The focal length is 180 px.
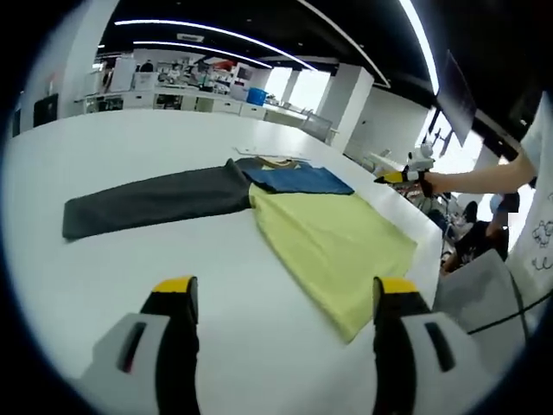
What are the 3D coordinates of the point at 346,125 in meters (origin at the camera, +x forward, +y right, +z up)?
(4.277, 1.631, 2.013)

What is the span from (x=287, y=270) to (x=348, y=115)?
482.9 centimetres

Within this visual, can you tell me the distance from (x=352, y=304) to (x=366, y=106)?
5814mm

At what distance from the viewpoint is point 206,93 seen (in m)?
2.274

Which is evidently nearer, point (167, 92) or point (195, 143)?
point (195, 143)

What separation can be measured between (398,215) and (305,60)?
642.2 centimetres

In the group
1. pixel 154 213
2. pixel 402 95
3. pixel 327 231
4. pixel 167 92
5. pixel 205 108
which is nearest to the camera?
pixel 154 213

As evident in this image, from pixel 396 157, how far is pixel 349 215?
4951 mm

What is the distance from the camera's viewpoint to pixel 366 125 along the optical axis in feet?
15.216

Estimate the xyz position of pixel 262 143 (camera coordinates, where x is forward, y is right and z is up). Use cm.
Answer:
(64.1, -7.9, 21.9)

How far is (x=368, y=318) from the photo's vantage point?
6.97 inches

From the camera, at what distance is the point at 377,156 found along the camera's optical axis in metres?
2.233

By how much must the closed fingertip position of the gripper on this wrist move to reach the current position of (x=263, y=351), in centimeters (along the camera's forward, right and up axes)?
(-0.4, -1.6, -8.1)

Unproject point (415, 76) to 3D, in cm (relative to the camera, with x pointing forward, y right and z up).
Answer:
(249.3, 293.4, 281.5)

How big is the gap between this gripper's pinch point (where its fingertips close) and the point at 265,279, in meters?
0.079

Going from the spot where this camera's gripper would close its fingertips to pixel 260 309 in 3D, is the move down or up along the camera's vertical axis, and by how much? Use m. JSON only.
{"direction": "down", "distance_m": 0.055}

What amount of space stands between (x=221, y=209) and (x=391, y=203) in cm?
60.8

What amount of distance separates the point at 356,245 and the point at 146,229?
329 millimetres

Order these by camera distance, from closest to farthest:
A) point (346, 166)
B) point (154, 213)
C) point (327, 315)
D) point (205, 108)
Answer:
point (327, 315) → point (154, 213) → point (346, 166) → point (205, 108)

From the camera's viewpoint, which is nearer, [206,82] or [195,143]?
[195,143]

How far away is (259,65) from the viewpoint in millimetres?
5877

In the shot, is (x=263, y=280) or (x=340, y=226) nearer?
(x=263, y=280)

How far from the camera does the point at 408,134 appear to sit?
3817 millimetres

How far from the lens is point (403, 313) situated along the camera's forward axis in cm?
6.1

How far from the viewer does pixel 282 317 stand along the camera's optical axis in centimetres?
15.7

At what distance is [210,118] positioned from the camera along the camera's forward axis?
748 mm

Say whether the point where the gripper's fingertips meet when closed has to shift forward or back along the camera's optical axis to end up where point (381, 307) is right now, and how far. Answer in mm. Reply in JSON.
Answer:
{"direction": "back", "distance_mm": 51}
